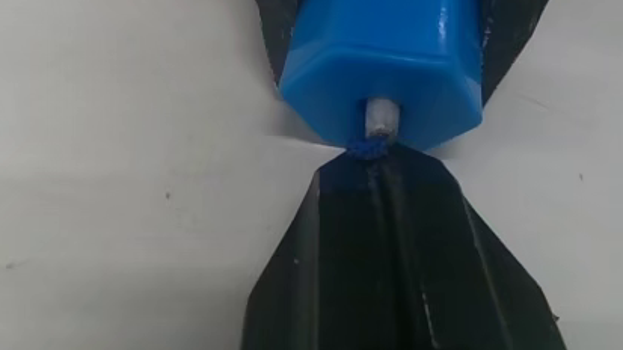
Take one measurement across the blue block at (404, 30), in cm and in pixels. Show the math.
Physical size ≈ 2.9 cm
Edges: (294, 26), (479, 33)
Size in the image = sqrt((479 - 294)^2 + (33 - 26)^2) = 185 px
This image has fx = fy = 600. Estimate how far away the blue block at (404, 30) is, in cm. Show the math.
Distance = focal length * physical size / size in the image = 600 * 2.9 / 185 = 9.4 cm
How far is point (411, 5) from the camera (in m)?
0.09
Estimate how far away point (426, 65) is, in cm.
8.3
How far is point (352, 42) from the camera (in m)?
0.08
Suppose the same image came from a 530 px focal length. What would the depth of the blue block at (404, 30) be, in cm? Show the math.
Distance = focal length * physical size / size in the image = 530 * 2.9 / 185 = 8.3 cm
